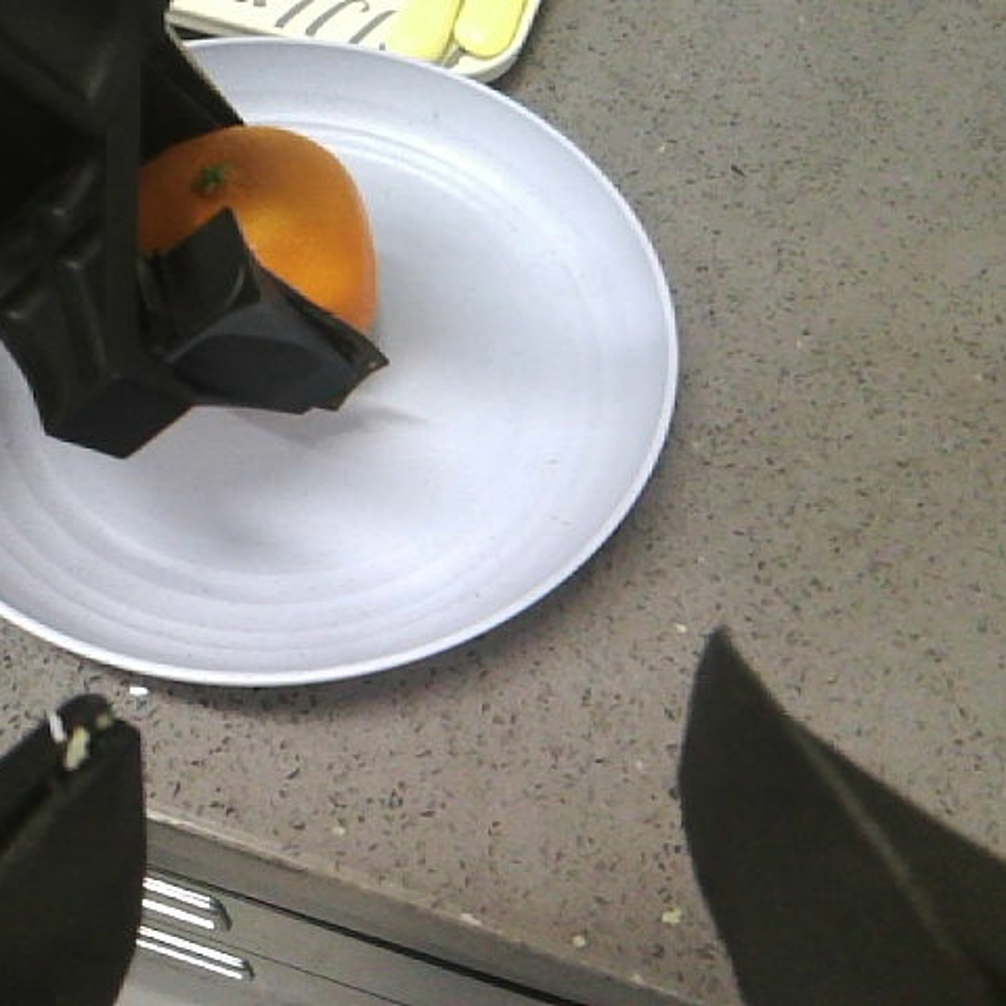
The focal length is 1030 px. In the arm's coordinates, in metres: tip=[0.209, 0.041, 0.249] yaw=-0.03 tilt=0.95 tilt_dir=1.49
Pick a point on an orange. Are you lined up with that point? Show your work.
Orange: at (283, 210)
Going straight down, the gripper lands at: (378, 969)
Error right in the image: about -0.024 m
Error up in the image: about 0.167 m
Image right, in the arm's axes = (cos(yaw), sin(yaw)) = (cos(-0.03), sin(-0.03)) = (1.000, -0.030)
Image up, in the arm's axes = (-sin(yaw), cos(yaw)) = (0.030, 1.000)
Move = error right * image right + error up * image up = -0.024 * (1.000, -0.030) + 0.167 * (0.030, 1.000) = (-0.019, 0.168) m
Goal = tip + move = (0.209, 0.041) + (-0.019, 0.168) = (0.190, 0.209) m
Distance to move = sqrt((-0.019)^2 + 0.168^2) = 0.169 m
Lined up (within 0.02 m)? 0.169 >= 0.02, so no
